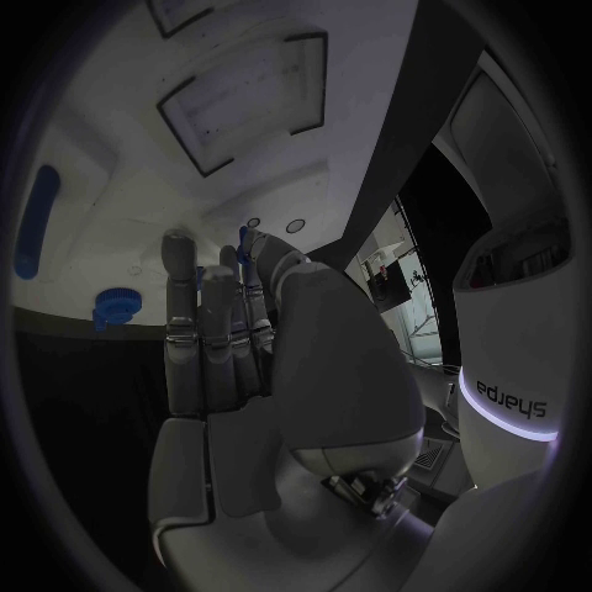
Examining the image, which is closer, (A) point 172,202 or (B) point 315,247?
(A) point 172,202

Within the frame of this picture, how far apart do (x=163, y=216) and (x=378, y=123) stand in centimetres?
16.8

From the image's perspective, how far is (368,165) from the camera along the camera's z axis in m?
0.133

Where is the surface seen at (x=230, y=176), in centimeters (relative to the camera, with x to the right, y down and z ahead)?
(-4.1, -6.2, 9.4)

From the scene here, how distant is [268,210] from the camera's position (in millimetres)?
134

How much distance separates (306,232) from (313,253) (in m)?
0.091

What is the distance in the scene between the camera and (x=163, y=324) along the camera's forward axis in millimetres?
266

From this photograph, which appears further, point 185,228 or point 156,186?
point 185,228

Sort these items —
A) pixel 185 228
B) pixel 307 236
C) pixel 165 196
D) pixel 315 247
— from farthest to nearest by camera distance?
pixel 315 247, pixel 307 236, pixel 185 228, pixel 165 196

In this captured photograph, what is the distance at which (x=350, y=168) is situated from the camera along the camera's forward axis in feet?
0.426

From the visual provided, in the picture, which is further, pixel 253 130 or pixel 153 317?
pixel 153 317

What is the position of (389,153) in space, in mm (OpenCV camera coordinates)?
(96, -112, 125)

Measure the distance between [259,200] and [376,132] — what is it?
4.19 inches

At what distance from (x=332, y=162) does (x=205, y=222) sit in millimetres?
110

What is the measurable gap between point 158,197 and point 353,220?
9.38 inches

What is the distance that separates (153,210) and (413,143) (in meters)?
0.238

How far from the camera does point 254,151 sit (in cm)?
8.4

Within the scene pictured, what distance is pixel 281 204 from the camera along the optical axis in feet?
0.441

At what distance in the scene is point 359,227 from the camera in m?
0.267

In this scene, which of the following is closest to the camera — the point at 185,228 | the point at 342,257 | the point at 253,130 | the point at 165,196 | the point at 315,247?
the point at 253,130

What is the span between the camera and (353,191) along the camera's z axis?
0.539 ft

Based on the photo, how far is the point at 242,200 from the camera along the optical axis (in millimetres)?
115

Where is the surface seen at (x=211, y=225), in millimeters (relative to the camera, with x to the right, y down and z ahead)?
(-67, -47, 124)
